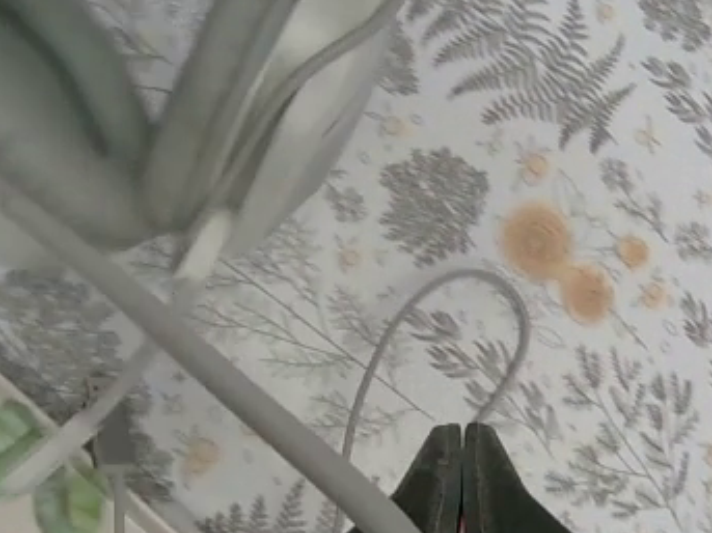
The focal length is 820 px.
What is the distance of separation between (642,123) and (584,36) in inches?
2.30

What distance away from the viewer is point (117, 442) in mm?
392

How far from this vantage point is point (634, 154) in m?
0.45

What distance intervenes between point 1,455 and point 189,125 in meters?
0.21

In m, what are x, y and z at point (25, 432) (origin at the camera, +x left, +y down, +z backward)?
(0.147, 0.075, -0.383)

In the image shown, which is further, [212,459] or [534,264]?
[534,264]

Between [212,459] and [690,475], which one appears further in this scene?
[690,475]

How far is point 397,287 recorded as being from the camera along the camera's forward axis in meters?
0.42

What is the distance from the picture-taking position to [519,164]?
439mm

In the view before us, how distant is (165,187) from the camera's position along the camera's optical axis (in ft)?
0.88

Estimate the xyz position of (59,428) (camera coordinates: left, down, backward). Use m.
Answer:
(0.132, 0.074, -0.383)

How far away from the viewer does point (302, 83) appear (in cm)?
24.4

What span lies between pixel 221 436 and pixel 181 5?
0.21m

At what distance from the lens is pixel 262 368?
0.41 metres

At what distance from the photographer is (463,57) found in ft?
1.45

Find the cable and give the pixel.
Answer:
[223,380]

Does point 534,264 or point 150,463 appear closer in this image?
point 150,463

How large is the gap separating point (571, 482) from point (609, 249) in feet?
0.43
